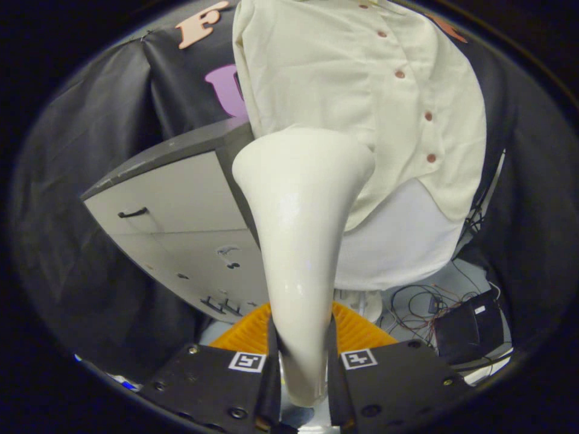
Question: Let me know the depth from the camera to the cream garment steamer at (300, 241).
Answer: About 97 millimeters.

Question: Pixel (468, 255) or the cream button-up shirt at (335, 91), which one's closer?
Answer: The cream button-up shirt at (335, 91).

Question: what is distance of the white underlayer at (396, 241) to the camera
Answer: About 322 millimeters.

